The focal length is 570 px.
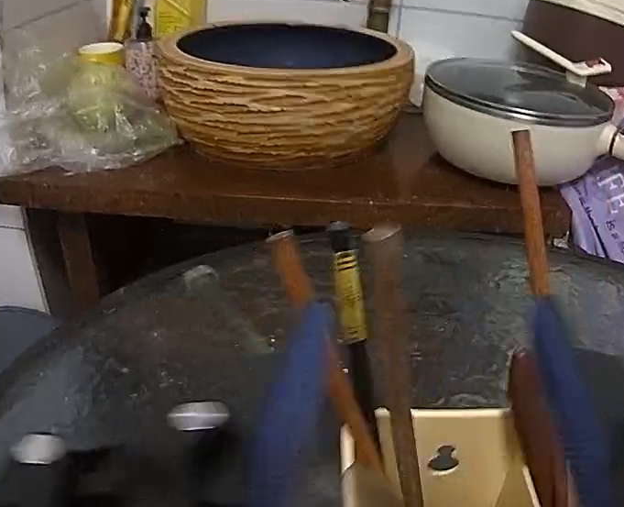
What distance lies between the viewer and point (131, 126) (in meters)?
0.738

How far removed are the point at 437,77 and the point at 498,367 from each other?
444mm

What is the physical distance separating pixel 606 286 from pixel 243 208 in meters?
0.434

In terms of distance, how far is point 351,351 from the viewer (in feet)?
0.642

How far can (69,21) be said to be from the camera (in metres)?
0.846

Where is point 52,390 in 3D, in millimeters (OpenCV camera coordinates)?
(-209, 113, 407)

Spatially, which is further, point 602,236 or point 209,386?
point 602,236

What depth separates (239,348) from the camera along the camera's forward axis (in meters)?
0.466

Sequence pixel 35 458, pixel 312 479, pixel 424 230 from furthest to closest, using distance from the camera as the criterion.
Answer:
pixel 424 230 > pixel 312 479 > pixel 35 458

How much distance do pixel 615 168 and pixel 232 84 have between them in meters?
0.532

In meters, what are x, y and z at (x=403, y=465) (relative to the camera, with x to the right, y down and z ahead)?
(0.030, 0.078, 0.195)

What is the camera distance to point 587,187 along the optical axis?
2.363ft

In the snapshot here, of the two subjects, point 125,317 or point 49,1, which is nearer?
point 125,317

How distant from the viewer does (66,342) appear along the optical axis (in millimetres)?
453

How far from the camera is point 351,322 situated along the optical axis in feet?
0.628

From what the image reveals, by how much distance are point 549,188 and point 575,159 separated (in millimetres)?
66

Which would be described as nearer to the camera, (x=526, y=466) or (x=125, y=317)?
(x=526, y=466)

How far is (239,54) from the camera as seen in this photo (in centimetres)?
90.2

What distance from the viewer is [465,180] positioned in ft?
2.465

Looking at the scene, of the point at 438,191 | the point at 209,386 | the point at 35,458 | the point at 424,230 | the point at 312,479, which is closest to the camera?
the point at 35,458

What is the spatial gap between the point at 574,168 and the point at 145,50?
0.715 meters

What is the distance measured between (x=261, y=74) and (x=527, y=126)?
1.094 feet

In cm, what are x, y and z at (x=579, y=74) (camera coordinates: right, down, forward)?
(37.8, -25.1, 70.6)
